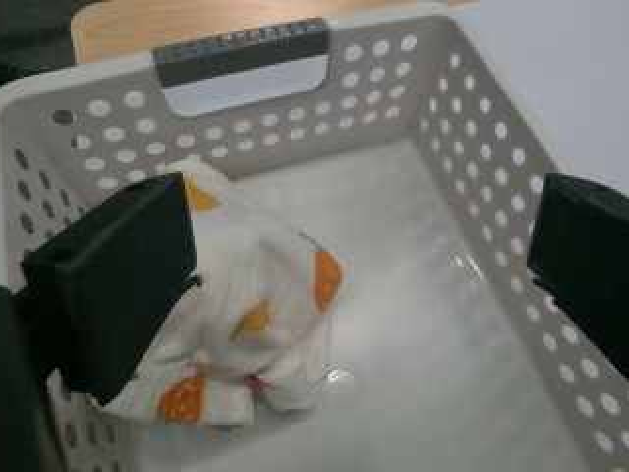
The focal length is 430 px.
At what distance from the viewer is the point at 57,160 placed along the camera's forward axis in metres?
0.198

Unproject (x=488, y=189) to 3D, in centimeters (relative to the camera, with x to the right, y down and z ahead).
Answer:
(8.6, -2.3, 20.8)

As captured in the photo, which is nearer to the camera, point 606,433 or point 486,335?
point 606,433

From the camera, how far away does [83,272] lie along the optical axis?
6.7 centimetres

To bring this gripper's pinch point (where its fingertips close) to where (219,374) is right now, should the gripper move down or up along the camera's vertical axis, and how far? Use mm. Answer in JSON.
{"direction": "down", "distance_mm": 56}

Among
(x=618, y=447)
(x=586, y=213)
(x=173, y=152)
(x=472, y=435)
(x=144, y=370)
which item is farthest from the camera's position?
(x=173, y=152)

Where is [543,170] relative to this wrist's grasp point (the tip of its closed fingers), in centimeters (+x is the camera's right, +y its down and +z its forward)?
(8.5, -2.2, 6.3)

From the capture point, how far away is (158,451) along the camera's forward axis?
0.623 feet

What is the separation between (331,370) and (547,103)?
23.5 centimetres

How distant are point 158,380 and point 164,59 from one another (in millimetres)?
128

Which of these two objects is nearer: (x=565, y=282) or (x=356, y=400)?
(x=565, y=282)

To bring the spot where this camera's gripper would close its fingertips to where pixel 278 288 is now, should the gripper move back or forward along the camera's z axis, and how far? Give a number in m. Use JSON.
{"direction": "forward", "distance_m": 0.075}

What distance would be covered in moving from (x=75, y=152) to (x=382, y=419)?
7.42 inches

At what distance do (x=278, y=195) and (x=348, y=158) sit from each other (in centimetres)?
5.0

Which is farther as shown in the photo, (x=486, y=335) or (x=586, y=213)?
(x=486, y=335)

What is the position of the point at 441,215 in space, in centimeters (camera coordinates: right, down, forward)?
(7.4, -1.2, 24.6)

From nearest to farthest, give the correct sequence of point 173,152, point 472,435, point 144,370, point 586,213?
point 586,213, point 144,370, point 472,435, point 173,152

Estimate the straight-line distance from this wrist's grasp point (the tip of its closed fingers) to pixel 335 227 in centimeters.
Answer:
13.3

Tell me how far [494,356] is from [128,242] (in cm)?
19.3

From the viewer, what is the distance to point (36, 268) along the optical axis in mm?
65

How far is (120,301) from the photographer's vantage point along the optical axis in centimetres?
7.7

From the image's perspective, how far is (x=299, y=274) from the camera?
0.609 feet

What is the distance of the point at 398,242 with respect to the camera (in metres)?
0.237

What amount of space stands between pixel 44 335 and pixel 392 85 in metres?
0.209

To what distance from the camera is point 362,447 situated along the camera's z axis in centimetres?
19.4

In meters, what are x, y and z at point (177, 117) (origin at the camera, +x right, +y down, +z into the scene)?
(-0.064, -0.056, 0.204)

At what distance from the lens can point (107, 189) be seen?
0.225 m
